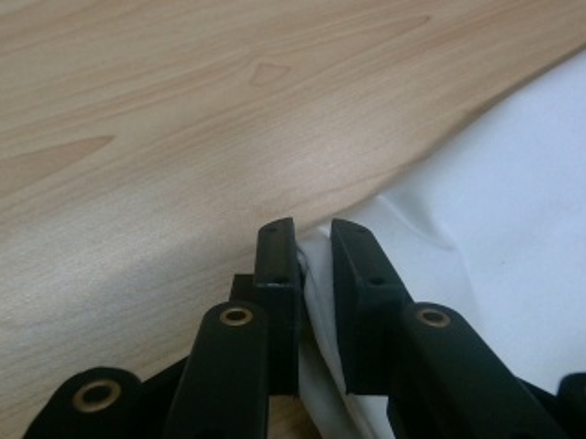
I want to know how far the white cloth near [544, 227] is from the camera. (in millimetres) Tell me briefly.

Roughly 167 mm from the viewpoint.

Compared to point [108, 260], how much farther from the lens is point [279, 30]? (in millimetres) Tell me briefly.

By about 57 mm.

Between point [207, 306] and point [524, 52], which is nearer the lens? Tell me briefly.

Point [207, 306], it seems.

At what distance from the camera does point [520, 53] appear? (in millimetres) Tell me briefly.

Approximately 221 mm.

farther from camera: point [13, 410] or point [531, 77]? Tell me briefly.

It would be point [531, 77].

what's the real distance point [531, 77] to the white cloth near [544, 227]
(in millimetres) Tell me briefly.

Close to 95 mm.

